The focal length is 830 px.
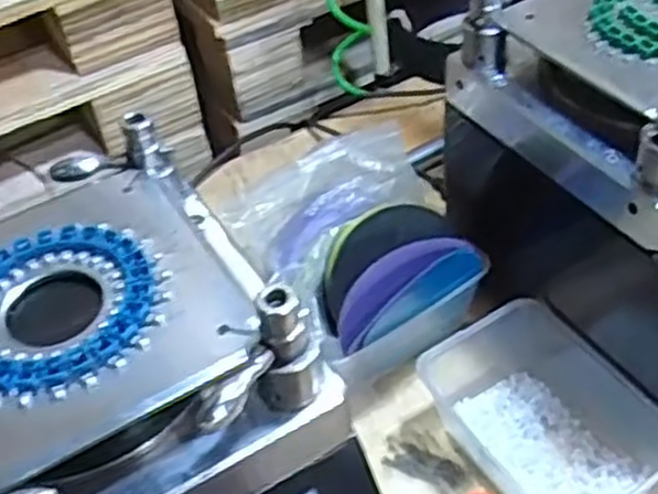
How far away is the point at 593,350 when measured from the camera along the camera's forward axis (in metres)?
0.63

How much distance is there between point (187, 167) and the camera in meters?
1.07

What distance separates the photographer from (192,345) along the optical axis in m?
0.41

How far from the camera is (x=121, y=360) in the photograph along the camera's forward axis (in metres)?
0.40

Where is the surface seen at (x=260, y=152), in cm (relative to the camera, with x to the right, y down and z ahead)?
(-7.7, -10.6, 93.8)

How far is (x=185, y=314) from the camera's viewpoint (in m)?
0.42

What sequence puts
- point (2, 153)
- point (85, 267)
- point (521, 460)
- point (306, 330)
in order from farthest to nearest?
point (2, 153), point (521, 460), point (85, 267), point (306, 330)

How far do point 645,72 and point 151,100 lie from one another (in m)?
0.62

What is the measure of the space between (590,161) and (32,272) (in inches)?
13.51

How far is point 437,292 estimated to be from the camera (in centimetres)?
66.1

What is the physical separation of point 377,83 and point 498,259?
383 mm

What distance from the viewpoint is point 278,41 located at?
3.289ft

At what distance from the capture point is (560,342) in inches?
25.52

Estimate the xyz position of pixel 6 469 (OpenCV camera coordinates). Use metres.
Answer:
(-0.140, 0.096, 0.370)

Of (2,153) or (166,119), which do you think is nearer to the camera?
(2,153)

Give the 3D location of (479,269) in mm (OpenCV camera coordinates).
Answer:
(124, 19, 682)

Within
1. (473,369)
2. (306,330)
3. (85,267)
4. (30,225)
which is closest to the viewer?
(306,330)

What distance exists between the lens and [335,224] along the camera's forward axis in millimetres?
707

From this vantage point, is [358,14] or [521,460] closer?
[521,460]

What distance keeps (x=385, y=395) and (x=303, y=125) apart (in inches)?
15.55

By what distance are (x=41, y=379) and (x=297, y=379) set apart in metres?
0.12

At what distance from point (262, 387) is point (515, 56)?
0.34m
